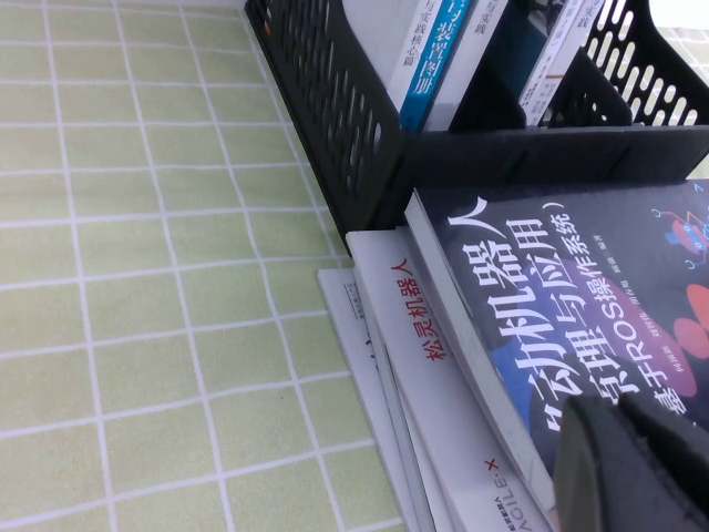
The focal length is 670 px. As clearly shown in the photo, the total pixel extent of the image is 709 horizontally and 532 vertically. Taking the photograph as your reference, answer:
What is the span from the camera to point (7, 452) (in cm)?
30.1

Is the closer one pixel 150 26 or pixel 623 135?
pixel 623 135

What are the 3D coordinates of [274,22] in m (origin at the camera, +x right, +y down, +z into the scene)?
(-0.063, -0.192, 0.519)

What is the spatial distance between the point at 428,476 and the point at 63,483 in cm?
16.7

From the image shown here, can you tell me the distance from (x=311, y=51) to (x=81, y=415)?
27.6cm

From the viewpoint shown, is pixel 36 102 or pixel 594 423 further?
pixel 36 102

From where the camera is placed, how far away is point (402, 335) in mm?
367

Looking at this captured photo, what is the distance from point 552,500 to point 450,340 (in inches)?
4.21

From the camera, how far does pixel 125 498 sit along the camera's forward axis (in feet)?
0.991

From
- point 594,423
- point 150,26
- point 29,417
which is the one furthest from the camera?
point 150,26

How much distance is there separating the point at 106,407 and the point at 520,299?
0.210 metres

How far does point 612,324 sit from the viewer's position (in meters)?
0.349

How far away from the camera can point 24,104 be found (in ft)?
1.428

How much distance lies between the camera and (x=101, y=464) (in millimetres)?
308

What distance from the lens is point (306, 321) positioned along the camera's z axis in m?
0.388

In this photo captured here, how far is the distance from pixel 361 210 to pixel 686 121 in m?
0.247

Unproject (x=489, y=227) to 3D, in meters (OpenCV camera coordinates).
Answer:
(0.073, -0.025, 0.371)

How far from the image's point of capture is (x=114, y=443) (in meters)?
0.316

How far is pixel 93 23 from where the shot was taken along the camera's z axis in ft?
1.655

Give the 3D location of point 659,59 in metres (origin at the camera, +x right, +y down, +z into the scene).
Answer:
(0.219, -0.155, 0.492)

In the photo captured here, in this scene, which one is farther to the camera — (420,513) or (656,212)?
(656,212)

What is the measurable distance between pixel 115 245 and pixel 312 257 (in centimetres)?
11.5

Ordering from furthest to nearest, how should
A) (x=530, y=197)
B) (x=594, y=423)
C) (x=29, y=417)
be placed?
(x=530, y=197)
(x=29, y=417)
(x=594, y=423)
